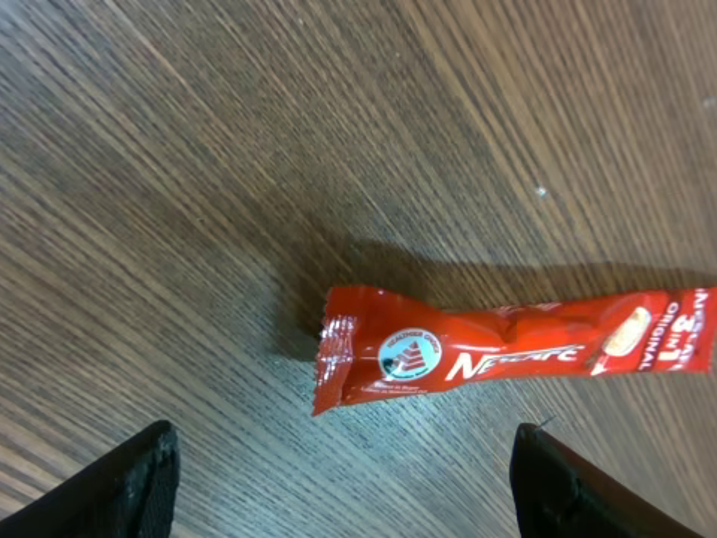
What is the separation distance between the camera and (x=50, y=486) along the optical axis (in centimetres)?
11.1

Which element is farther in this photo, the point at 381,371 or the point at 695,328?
the point at 695,328

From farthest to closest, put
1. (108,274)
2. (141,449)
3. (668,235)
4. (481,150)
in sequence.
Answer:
1. (668,235)
2. (481,150)
3. (108,274)
4. (141,449)

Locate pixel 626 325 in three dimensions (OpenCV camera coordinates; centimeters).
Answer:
(8.3, 1.7, 15.1)

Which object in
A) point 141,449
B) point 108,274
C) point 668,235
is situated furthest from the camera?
point 668,235

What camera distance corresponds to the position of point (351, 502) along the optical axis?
0.482ft

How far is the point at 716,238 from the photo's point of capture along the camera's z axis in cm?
16.6

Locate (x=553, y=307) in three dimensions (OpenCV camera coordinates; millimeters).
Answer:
(56, 11, 142)

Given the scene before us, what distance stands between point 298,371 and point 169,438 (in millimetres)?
40

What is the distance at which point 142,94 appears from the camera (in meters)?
0.09

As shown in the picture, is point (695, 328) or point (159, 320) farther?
point (695, 328)

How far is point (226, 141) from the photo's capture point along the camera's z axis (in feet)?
0.33

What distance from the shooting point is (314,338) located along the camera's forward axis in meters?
0.12

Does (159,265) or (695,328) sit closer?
(159,265)

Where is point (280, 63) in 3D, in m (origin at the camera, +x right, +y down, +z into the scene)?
(-0.016, -0.042, 0.099)

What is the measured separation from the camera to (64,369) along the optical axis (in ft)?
0.34

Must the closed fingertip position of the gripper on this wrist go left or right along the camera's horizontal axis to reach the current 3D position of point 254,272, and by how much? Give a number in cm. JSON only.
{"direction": "left", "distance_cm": 2.1}

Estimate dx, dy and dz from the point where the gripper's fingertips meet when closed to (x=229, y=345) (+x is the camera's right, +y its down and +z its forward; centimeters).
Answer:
(-2.8, -1.6, 2.1)

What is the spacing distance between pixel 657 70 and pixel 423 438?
0.407 feet

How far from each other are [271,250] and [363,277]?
2.5 cm

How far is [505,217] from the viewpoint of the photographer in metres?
0.13

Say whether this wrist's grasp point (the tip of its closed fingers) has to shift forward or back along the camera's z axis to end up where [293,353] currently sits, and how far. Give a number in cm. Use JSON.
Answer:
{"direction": "forward", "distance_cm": 2.8}

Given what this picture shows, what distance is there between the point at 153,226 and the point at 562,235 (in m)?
0.11

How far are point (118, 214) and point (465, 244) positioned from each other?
0.08 meters

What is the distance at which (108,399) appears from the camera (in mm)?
109

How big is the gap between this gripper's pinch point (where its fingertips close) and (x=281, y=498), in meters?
0.06

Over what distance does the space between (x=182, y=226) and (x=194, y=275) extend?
0.038 feet
